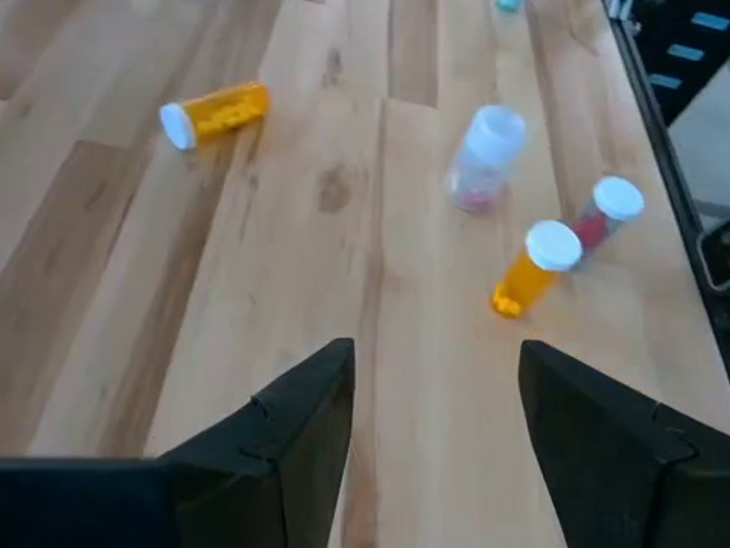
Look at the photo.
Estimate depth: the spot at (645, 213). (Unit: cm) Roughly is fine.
The camera is 35 cm from the spot at (645, 213).
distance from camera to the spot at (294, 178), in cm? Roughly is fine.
Roughly 31 cm.
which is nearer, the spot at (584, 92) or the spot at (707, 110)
The spot at (584, 92) is closest.
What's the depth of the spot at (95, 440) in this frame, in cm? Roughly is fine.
The depth is 22 cm.
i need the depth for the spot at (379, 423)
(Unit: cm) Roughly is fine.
The spot at (379, 423) sits about 24 cm away.
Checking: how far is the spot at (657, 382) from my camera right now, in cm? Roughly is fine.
28 cm from the camera.
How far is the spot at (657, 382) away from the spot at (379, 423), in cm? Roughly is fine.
Just about 17 cm.
